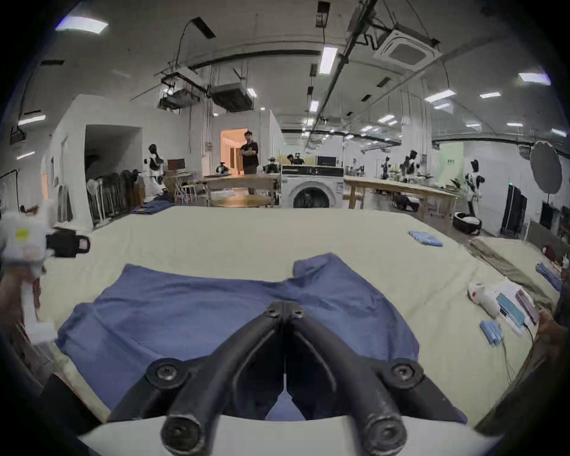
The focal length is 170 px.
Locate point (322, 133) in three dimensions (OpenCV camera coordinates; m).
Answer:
(1.832, -4.583, 7.316)

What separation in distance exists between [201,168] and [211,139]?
4.241ft

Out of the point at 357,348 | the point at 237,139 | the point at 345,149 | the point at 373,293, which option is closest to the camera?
the point at 357,348

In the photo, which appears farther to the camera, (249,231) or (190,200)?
(190,200)

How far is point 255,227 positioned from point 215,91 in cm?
558.7

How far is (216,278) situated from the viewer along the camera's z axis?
0.367 metres

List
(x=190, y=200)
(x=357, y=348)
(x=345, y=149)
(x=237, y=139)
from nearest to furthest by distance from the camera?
(x=357, y=348)
(x=190, y=200)
(x=237, y=139)
(x=345, y=149)

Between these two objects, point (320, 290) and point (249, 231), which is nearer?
point (320, 290)

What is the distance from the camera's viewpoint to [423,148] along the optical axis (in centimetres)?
449.5

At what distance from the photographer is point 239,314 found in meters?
0.264

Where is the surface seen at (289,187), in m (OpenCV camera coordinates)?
(0.041, -0.369, 1.525)

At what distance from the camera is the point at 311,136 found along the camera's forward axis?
24.486 feet

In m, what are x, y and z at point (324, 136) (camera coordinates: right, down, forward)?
(1.908, -4.447, 7.374)

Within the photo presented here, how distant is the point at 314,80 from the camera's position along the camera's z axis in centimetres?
584.5

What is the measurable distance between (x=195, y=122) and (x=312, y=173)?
586.4 cm

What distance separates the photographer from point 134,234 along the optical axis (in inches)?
22.75

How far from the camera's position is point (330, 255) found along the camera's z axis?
17.40 inches

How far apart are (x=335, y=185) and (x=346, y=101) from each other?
850.3 cm

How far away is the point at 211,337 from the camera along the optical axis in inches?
8.34

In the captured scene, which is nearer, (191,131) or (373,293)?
(373,293)

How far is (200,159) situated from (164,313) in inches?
249.30

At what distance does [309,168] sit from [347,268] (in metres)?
1.233

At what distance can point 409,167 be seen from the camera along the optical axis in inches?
129.86
